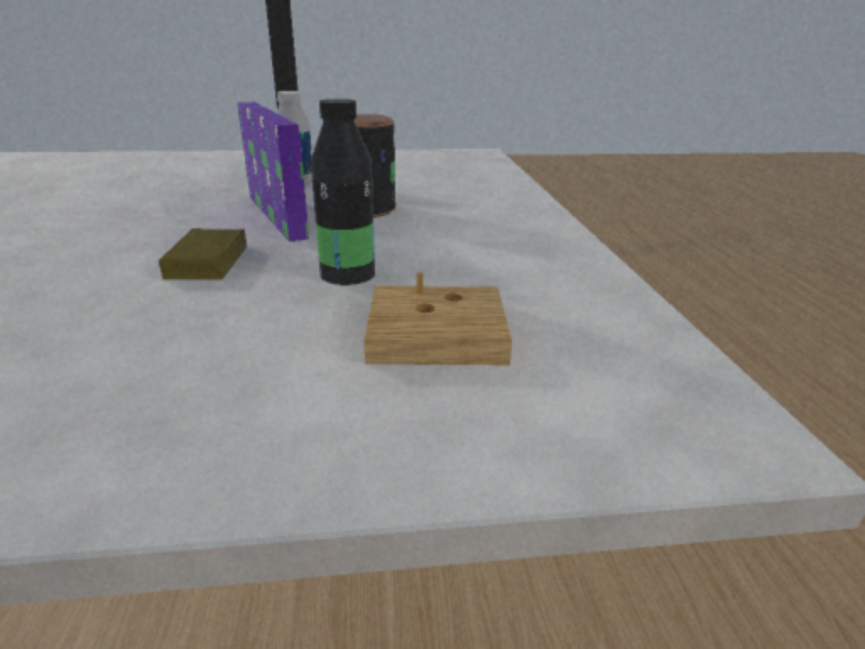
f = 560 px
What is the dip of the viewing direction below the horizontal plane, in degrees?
28
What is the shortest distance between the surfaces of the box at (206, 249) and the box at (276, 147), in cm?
4
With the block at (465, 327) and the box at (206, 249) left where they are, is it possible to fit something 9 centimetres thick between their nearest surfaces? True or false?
true
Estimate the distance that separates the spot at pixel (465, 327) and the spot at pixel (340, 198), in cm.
16
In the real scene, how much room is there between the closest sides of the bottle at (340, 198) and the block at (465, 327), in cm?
5
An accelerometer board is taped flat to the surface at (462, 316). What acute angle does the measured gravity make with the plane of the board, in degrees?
90
